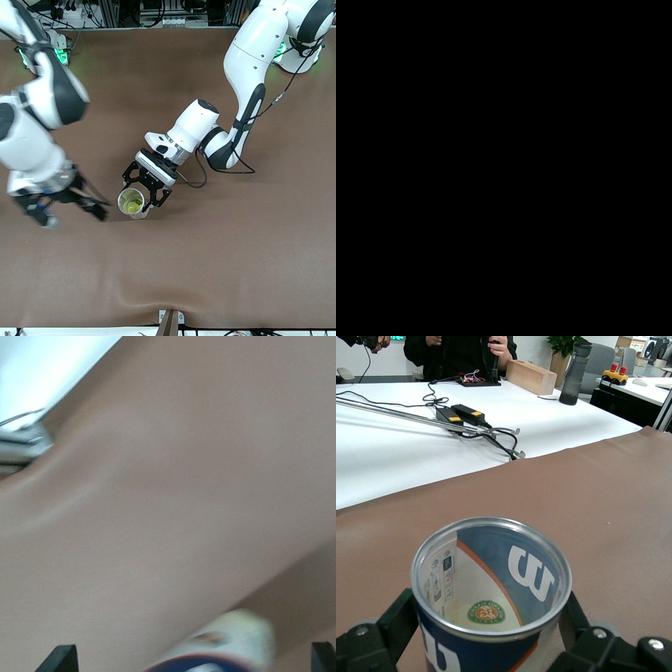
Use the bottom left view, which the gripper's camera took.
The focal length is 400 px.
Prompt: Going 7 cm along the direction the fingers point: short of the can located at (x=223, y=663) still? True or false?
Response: True.

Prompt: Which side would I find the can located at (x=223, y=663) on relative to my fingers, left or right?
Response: right

